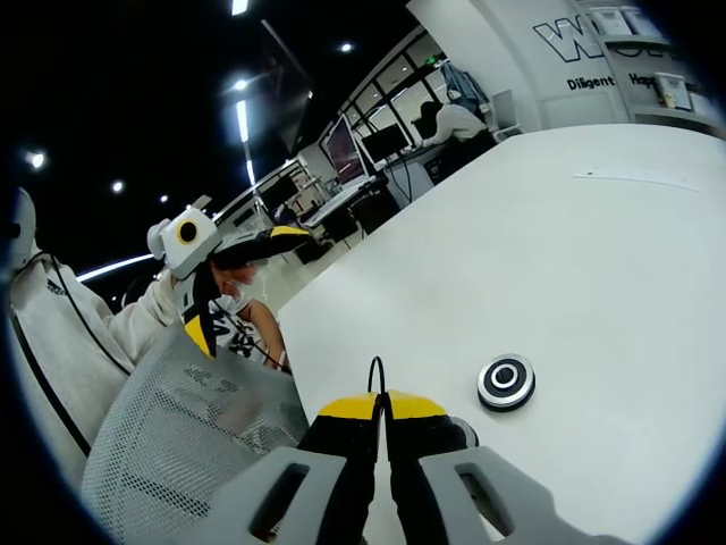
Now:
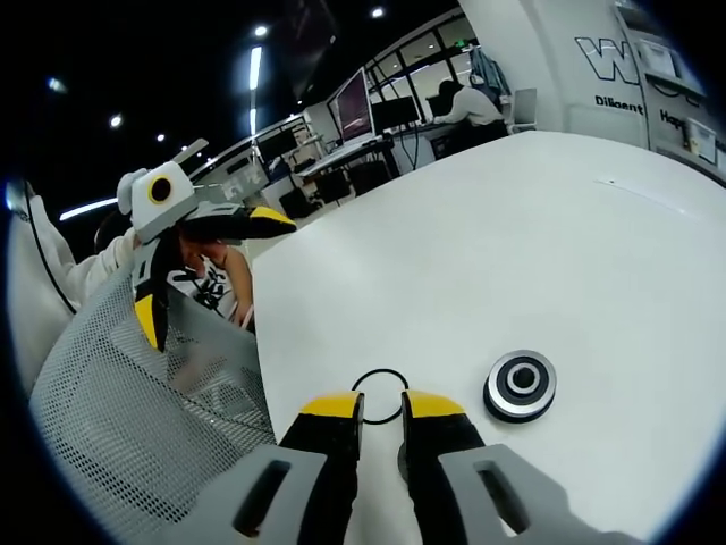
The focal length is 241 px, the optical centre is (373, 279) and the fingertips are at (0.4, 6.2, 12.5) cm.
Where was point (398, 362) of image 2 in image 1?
[409, 376]
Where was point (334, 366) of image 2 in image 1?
[360, 388]
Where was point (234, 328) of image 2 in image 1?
[270, 371]
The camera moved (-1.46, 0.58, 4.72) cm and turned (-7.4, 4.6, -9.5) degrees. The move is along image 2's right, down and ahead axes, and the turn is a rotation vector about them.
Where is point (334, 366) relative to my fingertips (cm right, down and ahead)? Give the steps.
Match in image 1: (360, 388)
Lens distortion: too large to triangulate
Estimated depth: about 18.9 cm
Right of the camera: about -3.3 cm
Down from the camera: about 7.2 cm
Offset = (right, down, depth) - fingertips = (-3.3, 7.2, 18.9) - (0.4, 6.2, 12.5) = (-3.7, 1.0, 6.4) cm
Would the fingertips close on that exact spot? no
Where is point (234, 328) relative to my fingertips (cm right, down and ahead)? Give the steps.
Match in image 1: (270, 371)
Lens distortion: too large to triangulate
Estimated depth: about 25.9 cm
Right of the camera: about -17.3 cm
Down from the camera: about 6.1 cm
Offset = (right, down, depth) - fingertips = (-17.3, 6.1, 25.9) - (0.4, 6.2, 12.5) = (-17.7, -0.1, 13.4) cm
Would the fingertips close on that exact spot? no
